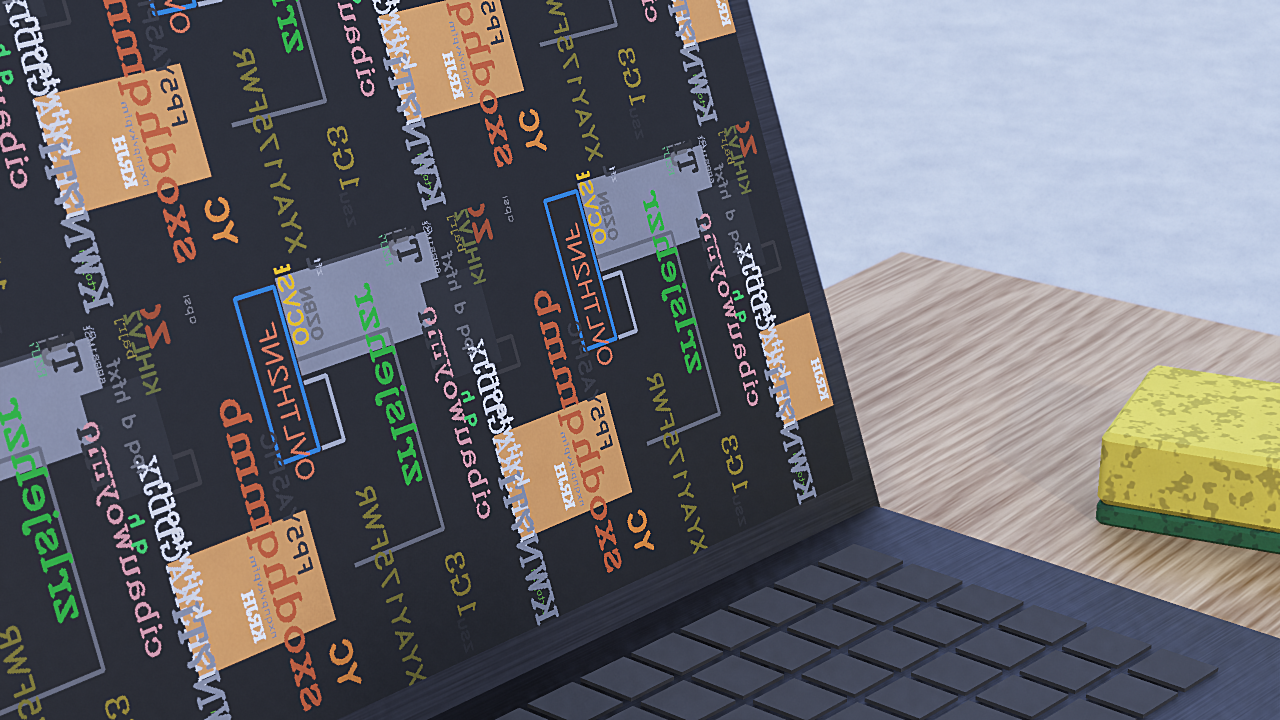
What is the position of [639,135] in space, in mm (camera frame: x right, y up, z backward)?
(0, 58, -802)

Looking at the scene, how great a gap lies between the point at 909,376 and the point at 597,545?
0.780ft

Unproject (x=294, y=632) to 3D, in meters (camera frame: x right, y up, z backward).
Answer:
(-0.078, -0.062, -0.698)

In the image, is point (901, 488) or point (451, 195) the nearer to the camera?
point (451, 195)

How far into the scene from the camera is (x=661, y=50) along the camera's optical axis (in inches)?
31.97

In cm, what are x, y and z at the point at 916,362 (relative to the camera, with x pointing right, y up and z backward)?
(8.9, -0.1, -99.8)

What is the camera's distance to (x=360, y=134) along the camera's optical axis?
0.73 meters

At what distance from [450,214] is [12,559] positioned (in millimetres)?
155

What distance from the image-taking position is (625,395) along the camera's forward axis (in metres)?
0.79

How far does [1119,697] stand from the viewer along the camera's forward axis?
2.435 ft

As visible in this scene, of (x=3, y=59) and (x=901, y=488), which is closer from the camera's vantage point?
(x=3, y=59)

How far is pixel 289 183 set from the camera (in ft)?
2.34

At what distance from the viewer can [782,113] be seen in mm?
3628

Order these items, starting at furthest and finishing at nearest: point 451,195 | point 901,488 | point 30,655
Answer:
1. point 901,488
2. point 451,195
3. point 30,655

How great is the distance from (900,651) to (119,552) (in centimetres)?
20.4

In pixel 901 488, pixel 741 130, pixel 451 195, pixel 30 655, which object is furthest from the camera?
pixel 901 488

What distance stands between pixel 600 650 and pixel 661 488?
51 mm

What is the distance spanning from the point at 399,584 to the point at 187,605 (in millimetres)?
63

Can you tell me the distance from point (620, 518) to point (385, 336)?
0.286 ft

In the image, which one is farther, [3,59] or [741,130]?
[741,130]

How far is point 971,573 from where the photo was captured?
812 millimetres

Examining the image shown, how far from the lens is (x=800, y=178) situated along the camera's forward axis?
3380 millimetres

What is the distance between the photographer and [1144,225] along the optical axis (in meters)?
3.25
